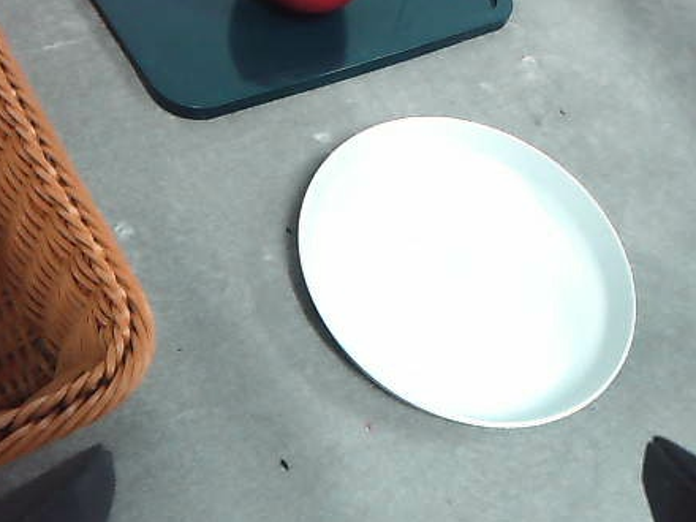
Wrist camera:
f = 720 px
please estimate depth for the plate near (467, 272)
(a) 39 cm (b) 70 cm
a
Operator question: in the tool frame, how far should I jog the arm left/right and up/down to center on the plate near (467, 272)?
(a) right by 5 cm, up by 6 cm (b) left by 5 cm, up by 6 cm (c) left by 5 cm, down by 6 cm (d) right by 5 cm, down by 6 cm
d
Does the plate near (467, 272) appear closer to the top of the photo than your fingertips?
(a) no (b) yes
b
